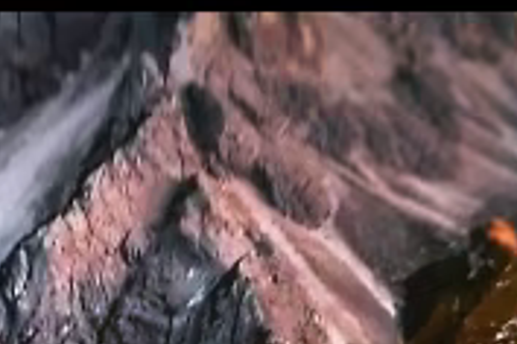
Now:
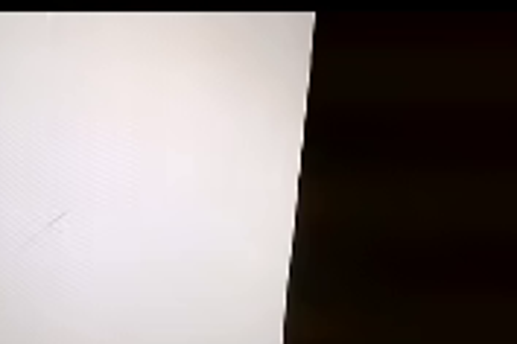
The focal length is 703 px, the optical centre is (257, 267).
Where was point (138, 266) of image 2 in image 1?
out of view
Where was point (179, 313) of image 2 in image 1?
out of view
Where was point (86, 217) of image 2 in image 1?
out of view
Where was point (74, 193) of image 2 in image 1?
out of view
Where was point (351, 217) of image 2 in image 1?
out of view
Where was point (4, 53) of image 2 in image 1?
out of view
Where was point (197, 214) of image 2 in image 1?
out of view
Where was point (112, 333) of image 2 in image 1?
out of view
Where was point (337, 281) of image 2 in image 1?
out of view
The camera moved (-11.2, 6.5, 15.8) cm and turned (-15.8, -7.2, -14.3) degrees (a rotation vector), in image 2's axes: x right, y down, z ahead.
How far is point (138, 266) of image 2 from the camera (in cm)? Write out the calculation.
Match in image 1: out of view, so can't triangulate
Depth by eye: about 29.7 cm
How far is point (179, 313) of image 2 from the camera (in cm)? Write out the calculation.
Match in image 1: out of view, so can't triangulate
Depth by eye: about 29.9 cm
